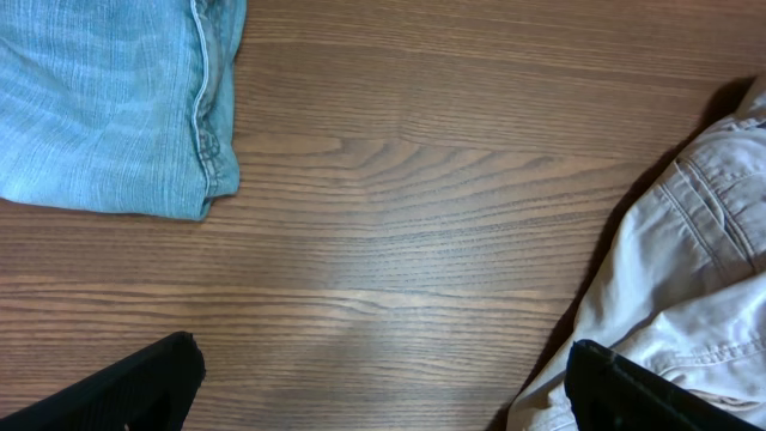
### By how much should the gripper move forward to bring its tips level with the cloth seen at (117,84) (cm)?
About 21.6 cm.

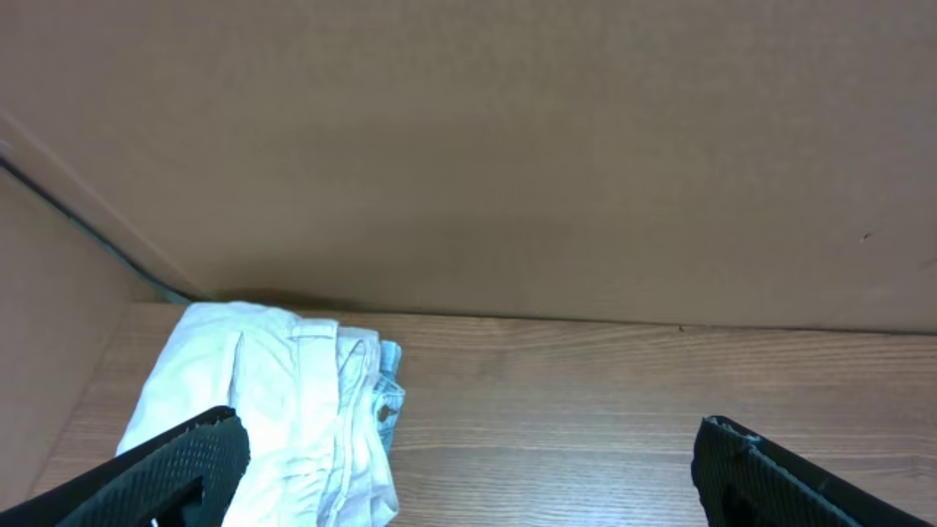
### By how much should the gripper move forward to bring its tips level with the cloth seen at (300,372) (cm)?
About 31.4 cm.

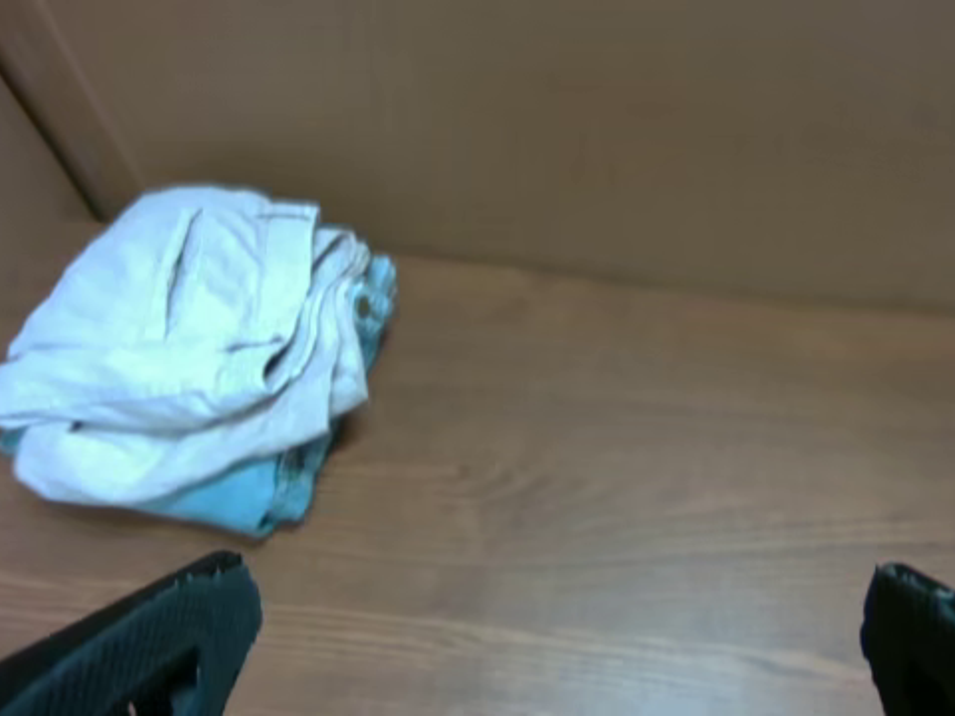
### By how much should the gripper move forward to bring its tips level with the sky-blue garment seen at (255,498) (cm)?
About 28.2 cm.

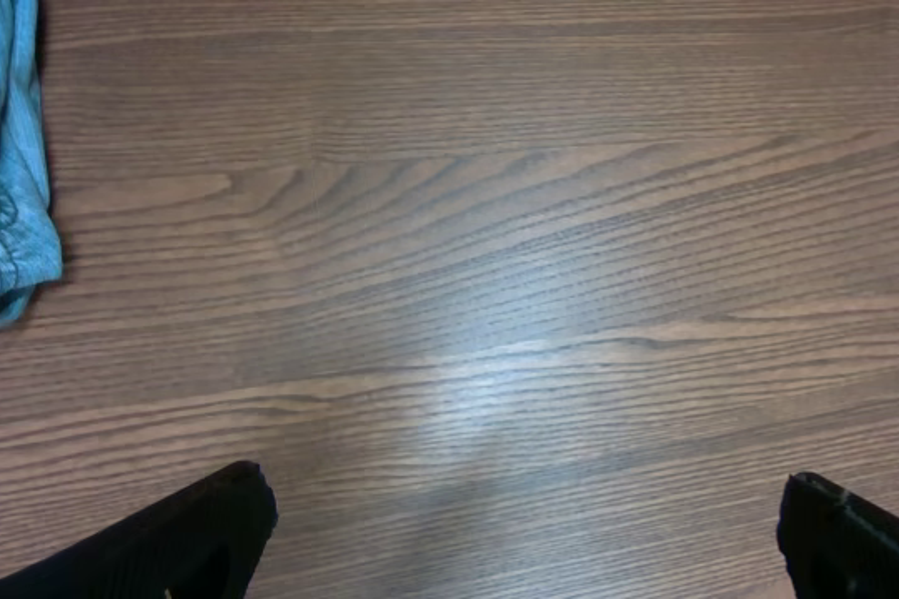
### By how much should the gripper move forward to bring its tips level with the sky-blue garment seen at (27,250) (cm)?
About 16.5 cm.

